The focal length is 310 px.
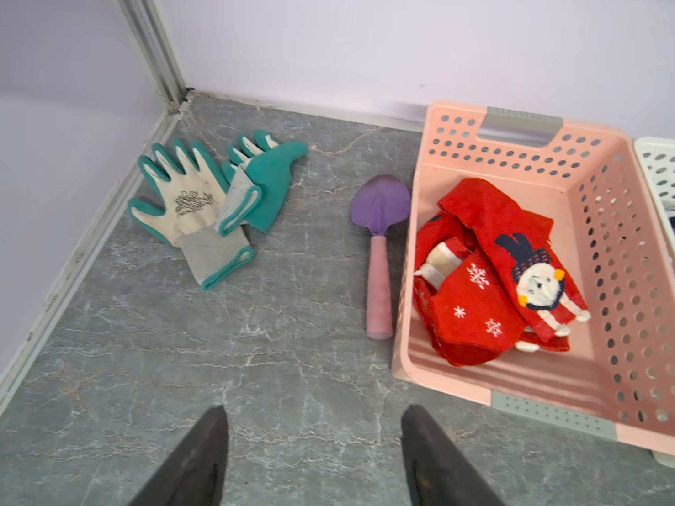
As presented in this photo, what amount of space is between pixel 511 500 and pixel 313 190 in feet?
1.15

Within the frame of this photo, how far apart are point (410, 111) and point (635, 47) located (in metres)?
0.25

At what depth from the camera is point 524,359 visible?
32.6 cm

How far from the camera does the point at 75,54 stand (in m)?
0.34

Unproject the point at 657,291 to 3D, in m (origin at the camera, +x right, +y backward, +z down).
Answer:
(0.269, -0.288, 0.030)

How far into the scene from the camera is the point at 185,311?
32.5cm

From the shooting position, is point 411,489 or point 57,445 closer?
point 411,489

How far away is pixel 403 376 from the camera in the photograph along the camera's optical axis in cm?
29.1

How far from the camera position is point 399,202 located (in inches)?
14.63

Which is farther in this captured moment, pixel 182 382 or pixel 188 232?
pixel 188 232

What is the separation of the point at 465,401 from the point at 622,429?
0.11m

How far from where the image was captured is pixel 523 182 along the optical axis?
16.78 inches

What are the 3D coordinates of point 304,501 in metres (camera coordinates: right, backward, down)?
(-0.030, -0.261, 0.198)

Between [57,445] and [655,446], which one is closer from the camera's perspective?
[655,446]

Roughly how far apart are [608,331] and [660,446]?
120mm

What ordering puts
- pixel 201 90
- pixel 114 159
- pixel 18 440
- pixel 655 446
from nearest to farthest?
pixel 655 446, pixel 18 440, pixel 114 159, pixel 201 90

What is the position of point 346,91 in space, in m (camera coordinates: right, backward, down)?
(0.011, -0.475, -0.232)

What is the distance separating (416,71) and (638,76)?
0.25m

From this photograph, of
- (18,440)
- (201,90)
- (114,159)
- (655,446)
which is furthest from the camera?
(201,90)

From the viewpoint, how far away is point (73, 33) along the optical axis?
335mm

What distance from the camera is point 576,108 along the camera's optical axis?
44.1 centimetres

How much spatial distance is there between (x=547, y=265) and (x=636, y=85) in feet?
0.84

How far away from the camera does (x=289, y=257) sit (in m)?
0.36
